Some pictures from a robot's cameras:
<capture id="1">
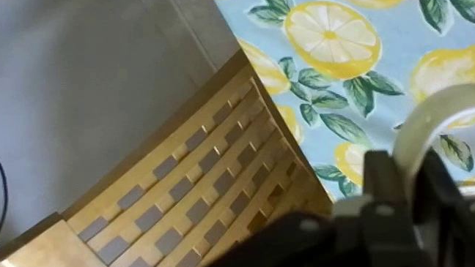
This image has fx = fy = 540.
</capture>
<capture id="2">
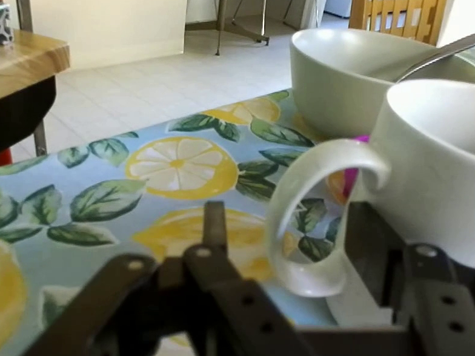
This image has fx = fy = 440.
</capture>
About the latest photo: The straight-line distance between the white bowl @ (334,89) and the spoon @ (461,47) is 14.1 cm.
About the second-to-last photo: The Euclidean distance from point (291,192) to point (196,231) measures 24.2 cm.
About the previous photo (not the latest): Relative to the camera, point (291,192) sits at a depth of 109.0 cm.
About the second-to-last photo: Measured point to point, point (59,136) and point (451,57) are 124.5 cm apart.
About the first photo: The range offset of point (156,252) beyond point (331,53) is 44.1 cm.
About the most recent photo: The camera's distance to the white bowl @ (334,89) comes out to 31.5 cm.
